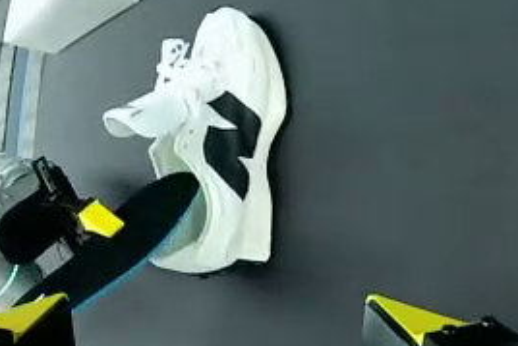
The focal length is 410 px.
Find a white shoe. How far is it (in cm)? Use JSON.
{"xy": [211, 115], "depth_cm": 39.4}
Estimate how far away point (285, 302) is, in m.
0.403
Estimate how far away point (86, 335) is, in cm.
71.6
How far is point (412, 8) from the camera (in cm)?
32.7
